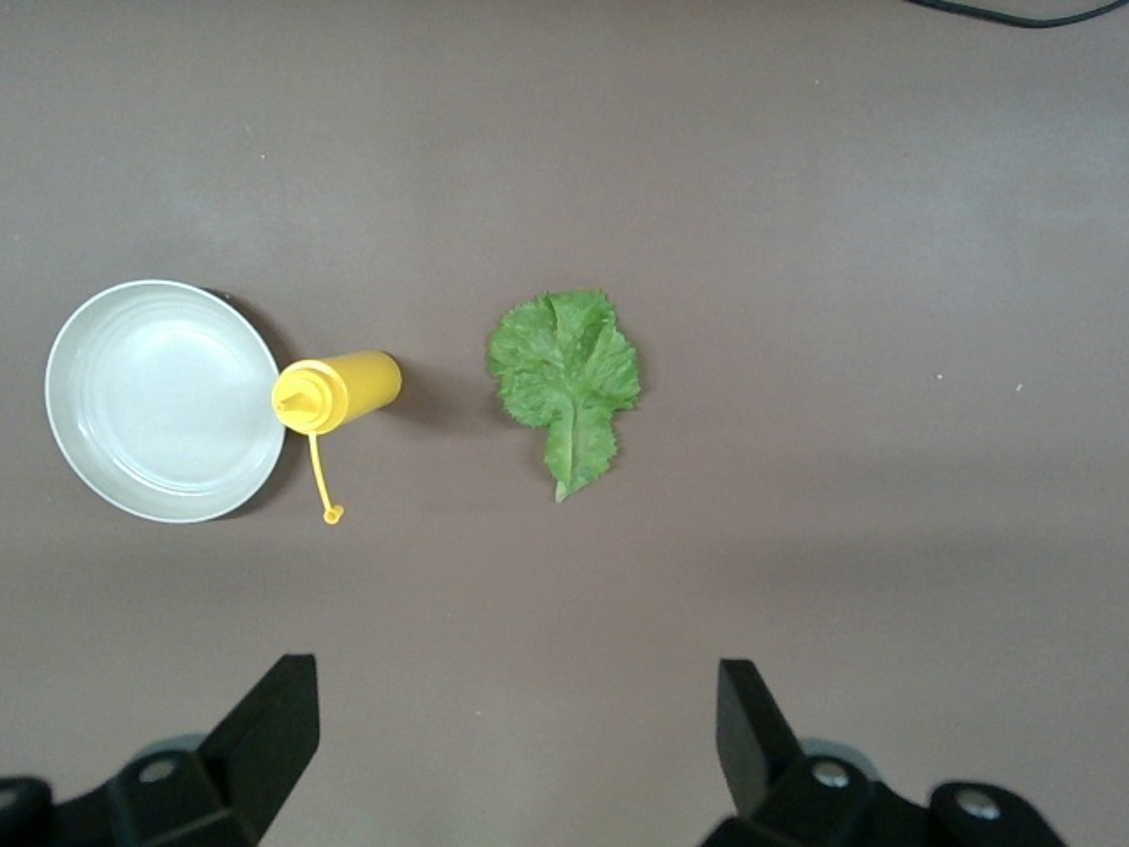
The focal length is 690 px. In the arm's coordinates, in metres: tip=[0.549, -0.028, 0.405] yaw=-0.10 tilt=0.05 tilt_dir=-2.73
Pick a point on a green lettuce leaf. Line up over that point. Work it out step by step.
Green lettuce leaf: pixel (561, 362)
Going straight down, the gripper lands at: (570, 434)
Error right in the picture ≈ -0.007 m
Error up in the picture ≈ 0.057 m
Picture right, in the arm's axes = (cos(yaw), sin(yaw)) = (cos(-0.10), sin(-0.10)) = (0.995, -0.100)
Picture up, in the arm's axes = (-sin(yaw), cos(yaw)) = (0.100, 0.995)
Move = error right × picture right + error up × picture up = -0.007 × (0.995, -0.100) + 0.057 × (0.100, 0.995) = (-0.001, 0.057) m
New position = tip + move = (0.549, -0.028) + (-0.001, 0.057) = (0.548, 0.029) m
Length of the move = √((-0.001)² + 0.057²) = 0.057 m
Already lined up (within 0.02 m)? 0.057 ≥ 0.02, so no
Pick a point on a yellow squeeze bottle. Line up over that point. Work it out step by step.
Yellow squeeze bottle: pixel (320, 396)
Going straight down, the gripper lands at: (570, 434)
Error right in the picture ≈ -0.149 m
Error up in the picture ≈ 0.045 m
Picture right, in the arm's axes = (cos(yaw), sin(yaw)) = (cos(-0.10), sin(-0.10)) = (0.995, -0.100)
Picture up, in the arm's axes = (-sin(yaw), cos(yaw)) = (0.100, 0.995)
Move = error right × picture right + error up × picture up = -0.149 × (0.995, -0.100) + 0.045 × (0.100, 0.995) = (-0.144, 0.060) m
New position = tip + move = (0.549, -0.028) + (-0.144, 0.060) = (0.405, 0.032) m
Length of the move = √((-0.144)² + 0.060²) = 0.156 m
Already lined up (within 0.02 m)? 0.156 ≥ 0.02, so no
